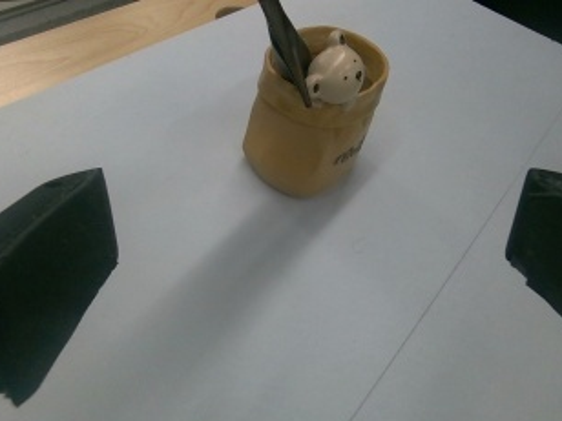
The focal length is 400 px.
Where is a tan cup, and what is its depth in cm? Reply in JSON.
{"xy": [303, 141], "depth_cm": 22.7}
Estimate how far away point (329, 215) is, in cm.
26.1
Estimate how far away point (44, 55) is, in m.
0.341
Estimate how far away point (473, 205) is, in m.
0.286
